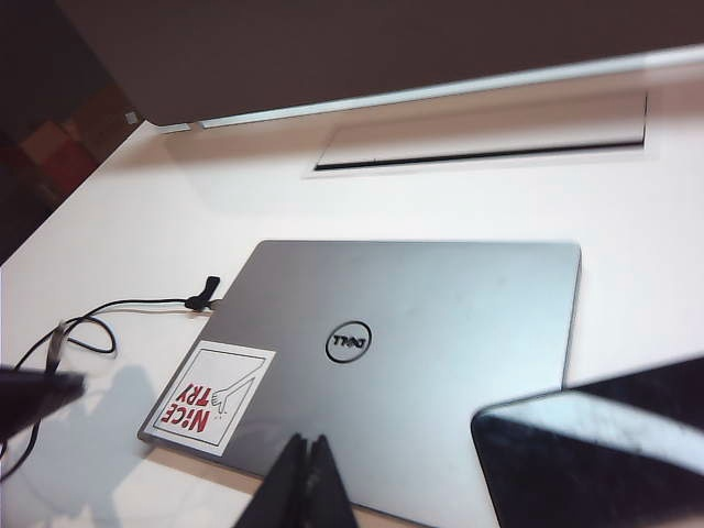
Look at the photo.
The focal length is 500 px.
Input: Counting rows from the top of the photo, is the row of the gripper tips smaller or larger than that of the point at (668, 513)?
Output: Smaller.
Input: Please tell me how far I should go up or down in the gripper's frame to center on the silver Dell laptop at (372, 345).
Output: 18.0 centimetres down.
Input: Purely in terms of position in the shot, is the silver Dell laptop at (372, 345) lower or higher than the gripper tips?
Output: Higher.
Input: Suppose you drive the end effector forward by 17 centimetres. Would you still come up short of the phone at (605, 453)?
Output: No.
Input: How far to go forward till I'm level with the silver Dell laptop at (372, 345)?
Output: Approx. 23.9 centimetres.
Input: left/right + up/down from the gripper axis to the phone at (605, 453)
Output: 14.5 centimetres right; 15.7 centimetres down.
